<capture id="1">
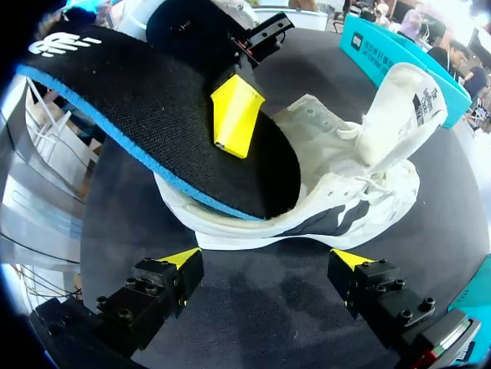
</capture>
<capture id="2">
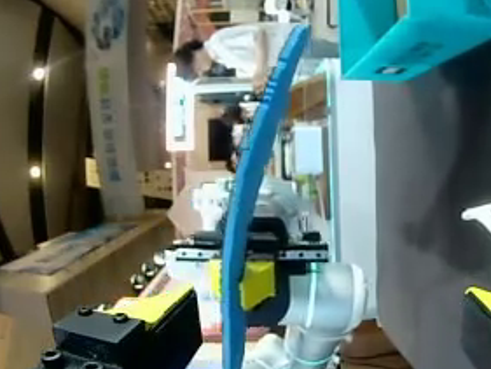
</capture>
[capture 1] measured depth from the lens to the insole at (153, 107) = 6 cm
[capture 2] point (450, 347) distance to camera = 54 cm
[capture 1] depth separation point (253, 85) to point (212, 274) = 8 cm
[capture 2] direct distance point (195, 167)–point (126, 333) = 658 cm
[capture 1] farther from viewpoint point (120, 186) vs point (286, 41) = point (286, 41)
